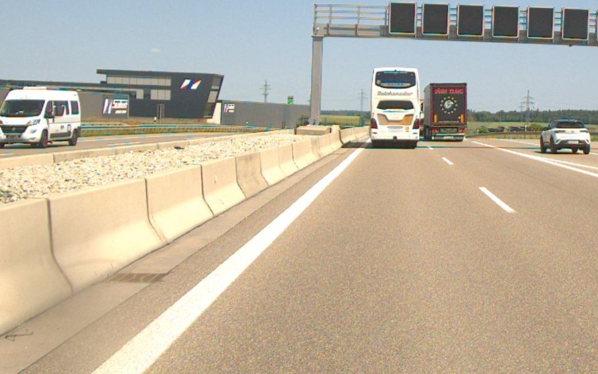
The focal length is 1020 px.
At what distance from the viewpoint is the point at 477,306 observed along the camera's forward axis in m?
8.17

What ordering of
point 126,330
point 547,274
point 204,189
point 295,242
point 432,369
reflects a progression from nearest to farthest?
point 432,369 → point 126,330 → point 547,274 → point 295,242 → point 204,189

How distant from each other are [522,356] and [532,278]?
3350 mm

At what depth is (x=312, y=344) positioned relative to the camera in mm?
6987

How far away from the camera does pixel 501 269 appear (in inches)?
401

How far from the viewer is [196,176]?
15.5 m

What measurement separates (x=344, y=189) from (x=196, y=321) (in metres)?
14.0

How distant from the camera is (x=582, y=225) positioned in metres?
14.4

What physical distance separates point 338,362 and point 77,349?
68.0 inches

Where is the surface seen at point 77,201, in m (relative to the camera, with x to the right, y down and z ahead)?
(-2.04, 0.12, 9.75)

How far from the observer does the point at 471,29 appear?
5301 centimetres

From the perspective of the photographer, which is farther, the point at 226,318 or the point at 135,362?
the point at 226,318

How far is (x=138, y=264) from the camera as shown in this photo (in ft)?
35.4

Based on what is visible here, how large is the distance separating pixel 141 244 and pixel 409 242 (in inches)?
126

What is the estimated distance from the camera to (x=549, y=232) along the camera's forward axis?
533 inches

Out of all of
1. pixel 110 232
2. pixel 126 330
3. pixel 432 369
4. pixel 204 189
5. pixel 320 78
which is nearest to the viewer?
pixel 432 369

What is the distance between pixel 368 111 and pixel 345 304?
141ft

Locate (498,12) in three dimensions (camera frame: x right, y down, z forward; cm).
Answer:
(1053, -877, 5278)

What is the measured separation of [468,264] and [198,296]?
3.18 metres

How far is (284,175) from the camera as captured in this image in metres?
26.0

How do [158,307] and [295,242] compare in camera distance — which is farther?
[295,242]

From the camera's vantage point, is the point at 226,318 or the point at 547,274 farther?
the point at 547,274

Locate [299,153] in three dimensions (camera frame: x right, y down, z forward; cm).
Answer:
(1, -97, 3131)
